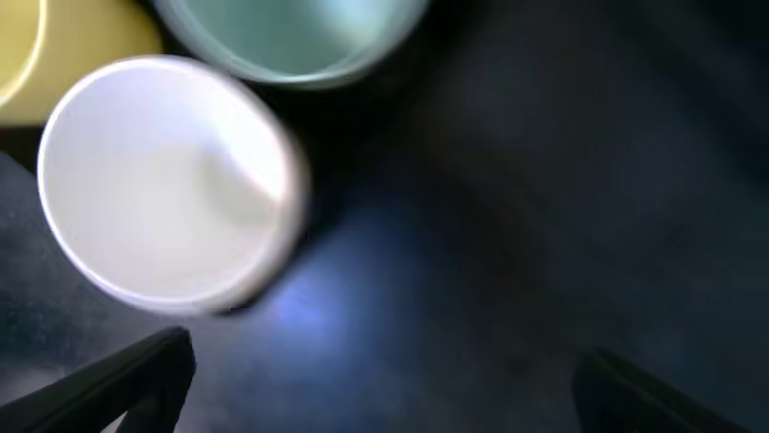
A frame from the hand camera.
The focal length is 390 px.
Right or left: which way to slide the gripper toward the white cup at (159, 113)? left
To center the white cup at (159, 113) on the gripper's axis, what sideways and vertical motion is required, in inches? Move the gripper 2.6 in left and 1.9 in up.
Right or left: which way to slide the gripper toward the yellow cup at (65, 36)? left
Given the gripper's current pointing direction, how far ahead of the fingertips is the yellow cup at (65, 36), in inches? I'd say 2.2 in.
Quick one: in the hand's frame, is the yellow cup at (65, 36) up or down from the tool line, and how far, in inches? Shift 2.6 in up.
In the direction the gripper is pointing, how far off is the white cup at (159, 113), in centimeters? Approx. 4.2 cm.
